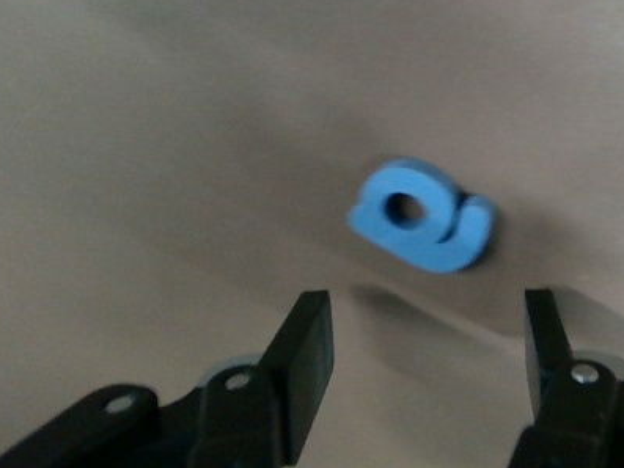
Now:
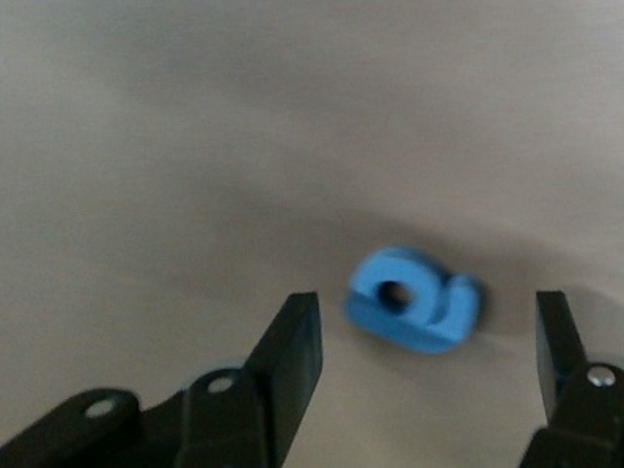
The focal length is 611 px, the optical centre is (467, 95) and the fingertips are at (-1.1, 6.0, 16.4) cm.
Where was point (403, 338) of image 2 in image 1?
[410, 253]
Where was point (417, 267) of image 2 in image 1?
[430, 181]
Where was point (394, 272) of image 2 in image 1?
[406, 184]
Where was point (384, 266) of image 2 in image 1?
[395, 176]
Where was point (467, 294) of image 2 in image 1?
[481, 214]
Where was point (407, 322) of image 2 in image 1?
[416, 238]
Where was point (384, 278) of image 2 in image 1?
[394, 190]
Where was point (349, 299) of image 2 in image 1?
[356, 206]
